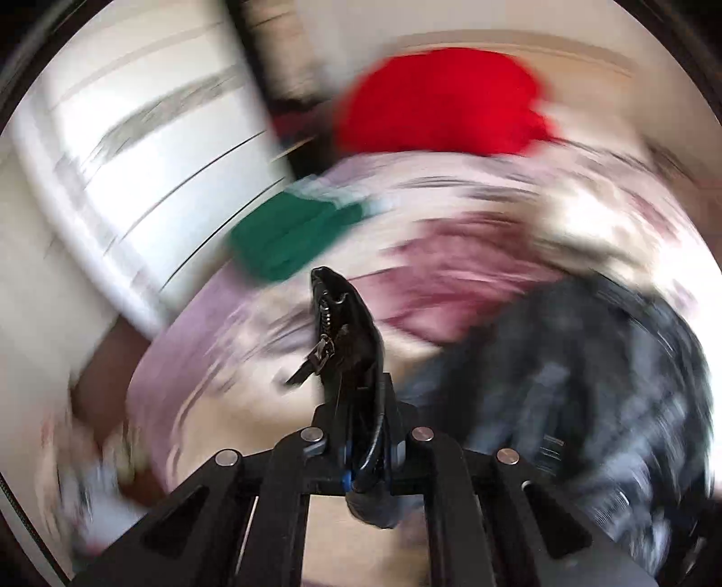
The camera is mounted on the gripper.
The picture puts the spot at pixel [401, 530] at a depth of 19 cm.
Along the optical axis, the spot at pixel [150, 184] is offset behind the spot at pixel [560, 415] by 58 cm.
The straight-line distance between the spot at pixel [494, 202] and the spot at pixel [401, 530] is 61 cm.
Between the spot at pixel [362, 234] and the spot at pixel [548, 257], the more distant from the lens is the spot at pixel [362, 234].
